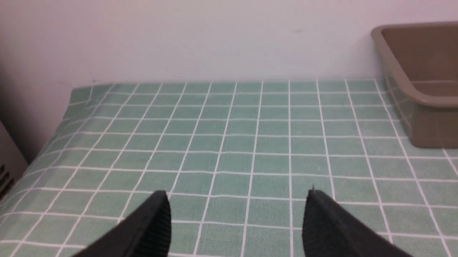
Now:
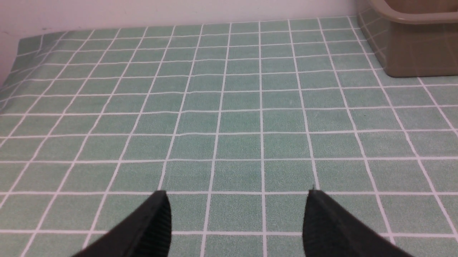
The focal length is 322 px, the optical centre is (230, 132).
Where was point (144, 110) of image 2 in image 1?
[183, 167]
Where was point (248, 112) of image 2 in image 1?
[278, 175]
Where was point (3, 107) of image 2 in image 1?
[58, 158]
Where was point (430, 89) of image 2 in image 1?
[454, 162]
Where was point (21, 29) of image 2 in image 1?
[74, 81]
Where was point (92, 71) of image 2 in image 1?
[137, 125]
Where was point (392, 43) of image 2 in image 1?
[417, 118]
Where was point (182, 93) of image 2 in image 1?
[217, 152]
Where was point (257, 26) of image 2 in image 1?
[287, 86]
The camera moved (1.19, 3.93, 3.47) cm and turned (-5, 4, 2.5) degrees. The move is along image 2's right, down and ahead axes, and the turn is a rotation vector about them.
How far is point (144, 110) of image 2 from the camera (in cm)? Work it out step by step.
In image 1: (183, 167)
Lens distortion: small
With the camera's turn undone = (183, 167) rotated by (5, -4, -2.5) degrees = (161, 142)
Disparity in y = 142 - 110 = 32 px
Pixels from centre = 142 - 132 = 10 px
Depth = (focal length × move down - pixels from centre × move ahead) / disparity = (322 × 3.93 - 10 × 3.47) / 32 = (1265.46 - 34.7) / 32 = 1230.76 / 32 = 38.5 cm
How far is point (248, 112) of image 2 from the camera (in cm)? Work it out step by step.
In image 1: (278, 175)
Lens distortion: small
With the camera's turn undone = (278, 175) rotated by (5, -4, -2.5) degrees = (256, 145)
Disparity in y = 145 - 112 = 33 px
Pixels from centre = 145 - 132 = 13 px
Depth = (focal length × move down - pixels from centre × move ahead) / disparity = (322 × 3.93 - 13 × 3.47) / 33 = (1265.46 - 45.11) / 33 = 1220.35 / 33 = 37.0 cm
